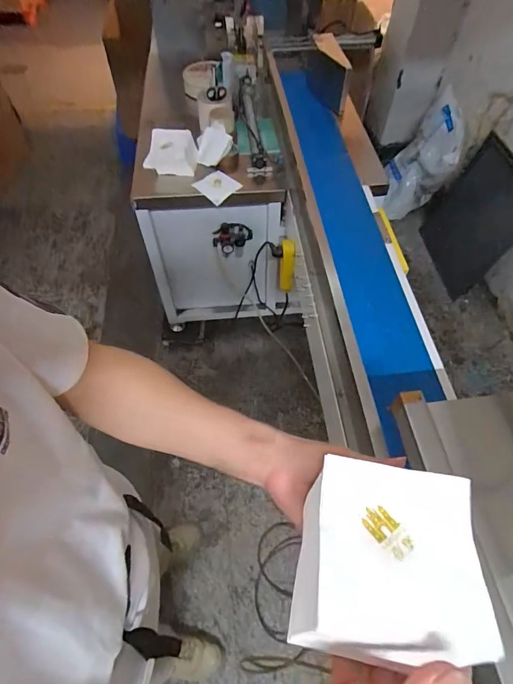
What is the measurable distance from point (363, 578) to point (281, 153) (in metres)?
1.31

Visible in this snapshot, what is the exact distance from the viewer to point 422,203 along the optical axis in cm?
230.0

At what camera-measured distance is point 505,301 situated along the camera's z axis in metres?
1.72

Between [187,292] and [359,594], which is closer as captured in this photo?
[359,594]

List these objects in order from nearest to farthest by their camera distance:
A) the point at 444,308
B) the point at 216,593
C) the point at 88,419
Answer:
the point at 88,419 < the point at 216,593 < the point at 444,308

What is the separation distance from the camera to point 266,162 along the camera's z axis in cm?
125.7

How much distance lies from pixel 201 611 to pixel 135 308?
1518 millimetres

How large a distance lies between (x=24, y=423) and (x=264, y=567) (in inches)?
47.61

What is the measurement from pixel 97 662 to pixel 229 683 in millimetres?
1061

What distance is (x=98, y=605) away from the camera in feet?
1.21

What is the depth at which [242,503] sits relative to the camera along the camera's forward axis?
4.715 feet

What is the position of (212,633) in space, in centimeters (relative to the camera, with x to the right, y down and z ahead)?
(-13.4, 89.1, 120.6)

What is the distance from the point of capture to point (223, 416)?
0.42 metres

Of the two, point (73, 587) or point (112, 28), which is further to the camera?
point (112, 28)

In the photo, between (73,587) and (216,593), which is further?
(216,593)

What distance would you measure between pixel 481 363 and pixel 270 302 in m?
1.00

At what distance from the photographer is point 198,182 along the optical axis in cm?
119.7

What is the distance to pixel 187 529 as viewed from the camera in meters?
1.38

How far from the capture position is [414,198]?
7.421 ft

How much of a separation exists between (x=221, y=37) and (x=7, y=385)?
1871mm

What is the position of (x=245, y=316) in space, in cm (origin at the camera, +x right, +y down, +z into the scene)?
(-4.8, -11.2, 171.1)

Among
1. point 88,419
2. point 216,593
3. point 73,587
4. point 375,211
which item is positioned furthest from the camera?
point 216,593

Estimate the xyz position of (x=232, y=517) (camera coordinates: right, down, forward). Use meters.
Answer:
(-0.085, 0.623, 1.399)
